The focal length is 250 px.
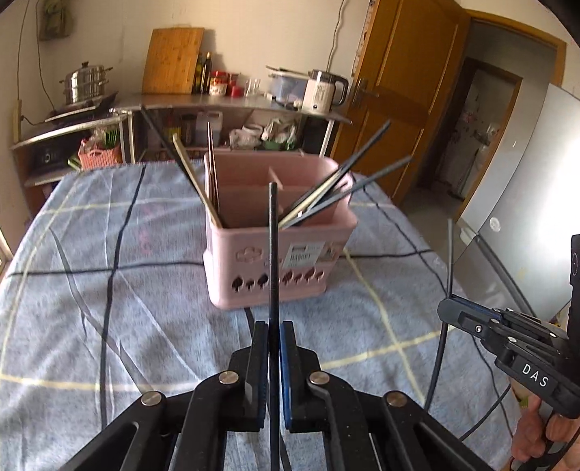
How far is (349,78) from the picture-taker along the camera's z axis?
4.858ft

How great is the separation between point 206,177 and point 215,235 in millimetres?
54

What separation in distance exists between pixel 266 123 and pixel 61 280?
152.8cm

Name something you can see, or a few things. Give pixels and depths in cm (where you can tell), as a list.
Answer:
- kettle (325, 90): 109.4 cm
- pink divided basket (230, 264): 22.8 cm
- metal shelf (238, 102): 112.8 cm
- steel pot (86, 82)
- cutting board (173, 61): 105.6 cm
- black chopstick (273, 244)

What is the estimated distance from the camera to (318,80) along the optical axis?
1072 mm

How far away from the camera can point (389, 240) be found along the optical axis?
17.22 inches

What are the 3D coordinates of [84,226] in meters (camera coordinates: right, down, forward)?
(-0.323, -0.025, 0.297)

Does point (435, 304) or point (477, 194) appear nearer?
point (435, 304)

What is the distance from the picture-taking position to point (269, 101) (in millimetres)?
1256

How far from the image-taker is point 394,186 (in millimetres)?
1806

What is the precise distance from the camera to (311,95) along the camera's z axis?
1.126m

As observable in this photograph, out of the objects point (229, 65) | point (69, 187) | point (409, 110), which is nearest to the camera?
point (69, 187)

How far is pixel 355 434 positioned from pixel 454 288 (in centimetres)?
43.5

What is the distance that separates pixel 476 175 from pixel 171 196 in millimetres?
4153

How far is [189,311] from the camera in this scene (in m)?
0.244

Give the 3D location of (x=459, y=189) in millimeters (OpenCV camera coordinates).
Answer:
(2722, -815, 3298)

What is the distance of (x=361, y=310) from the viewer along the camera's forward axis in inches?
11.82

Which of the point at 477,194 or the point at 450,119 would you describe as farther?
the point at 450,119
